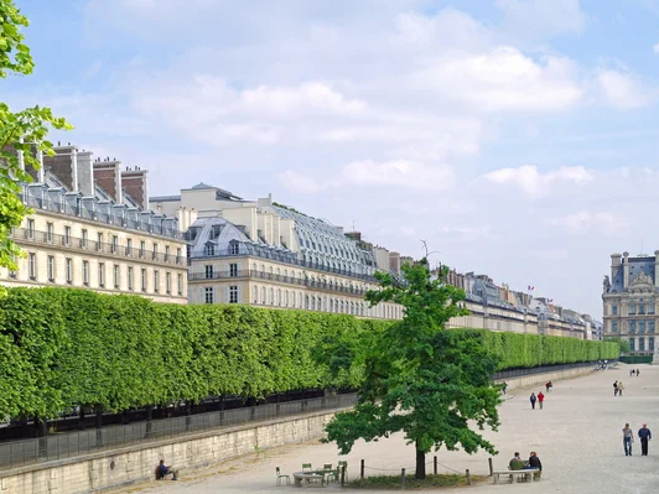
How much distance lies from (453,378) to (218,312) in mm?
16299

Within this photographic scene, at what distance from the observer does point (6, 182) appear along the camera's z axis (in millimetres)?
18323

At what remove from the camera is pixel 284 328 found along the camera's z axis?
57835 millimetres

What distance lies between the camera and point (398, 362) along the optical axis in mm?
39822

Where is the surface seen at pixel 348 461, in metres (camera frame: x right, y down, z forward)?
(0.75, 8.37, 46.63)

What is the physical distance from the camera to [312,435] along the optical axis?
194 feet

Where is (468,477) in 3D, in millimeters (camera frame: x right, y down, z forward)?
(4406, 7285, 37769)

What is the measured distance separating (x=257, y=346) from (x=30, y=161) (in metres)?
35.9

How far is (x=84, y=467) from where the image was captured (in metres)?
37.3

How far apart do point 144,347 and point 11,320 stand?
337 inches

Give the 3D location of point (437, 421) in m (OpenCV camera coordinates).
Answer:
(3.32, 5.34, 36.55)

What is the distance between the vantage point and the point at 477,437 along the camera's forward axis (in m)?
36.9

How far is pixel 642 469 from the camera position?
135ft

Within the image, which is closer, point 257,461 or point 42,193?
point 257,461

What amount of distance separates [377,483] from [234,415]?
13546mm

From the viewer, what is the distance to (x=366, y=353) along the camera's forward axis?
127 feet

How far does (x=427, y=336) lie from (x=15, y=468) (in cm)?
1310

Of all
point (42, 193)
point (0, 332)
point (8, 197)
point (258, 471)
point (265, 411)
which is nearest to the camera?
point (8, 197)

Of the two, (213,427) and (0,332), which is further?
(213,427)

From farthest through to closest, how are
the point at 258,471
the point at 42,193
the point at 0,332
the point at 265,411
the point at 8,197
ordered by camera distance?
the point at 42,193
the point at 265,411
the point at 258,471
the point at 0,332
the point at 8,197

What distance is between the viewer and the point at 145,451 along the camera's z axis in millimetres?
41474

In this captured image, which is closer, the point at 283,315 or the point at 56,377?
the point at 56,377

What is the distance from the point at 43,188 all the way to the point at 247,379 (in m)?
20.2
